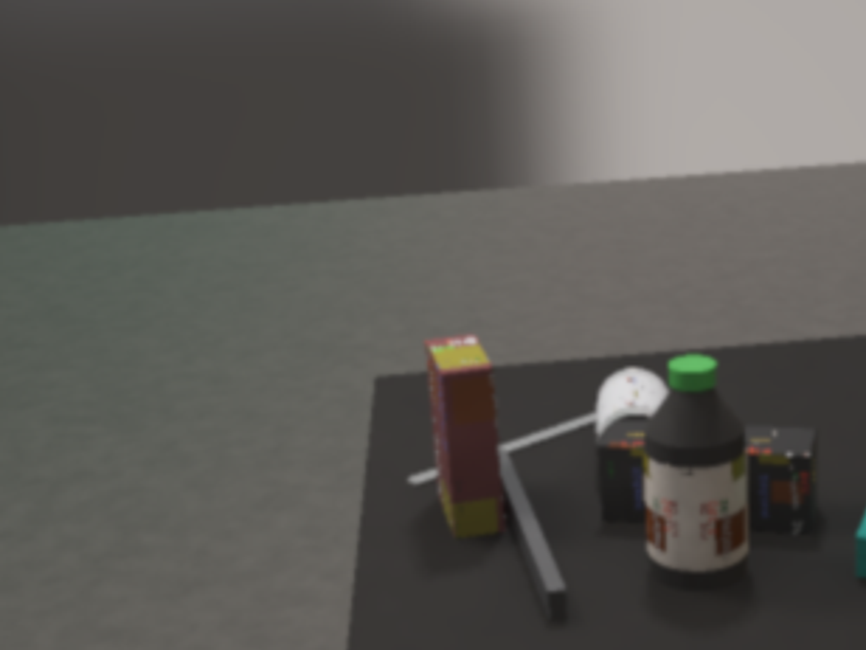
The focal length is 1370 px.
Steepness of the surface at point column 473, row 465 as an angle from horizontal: 90 degrees
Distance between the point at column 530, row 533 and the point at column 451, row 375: 12.1 cm
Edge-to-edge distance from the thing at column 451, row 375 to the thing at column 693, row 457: 11.6 cm
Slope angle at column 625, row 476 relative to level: 90 degrees
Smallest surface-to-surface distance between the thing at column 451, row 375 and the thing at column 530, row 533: 0.7 cm
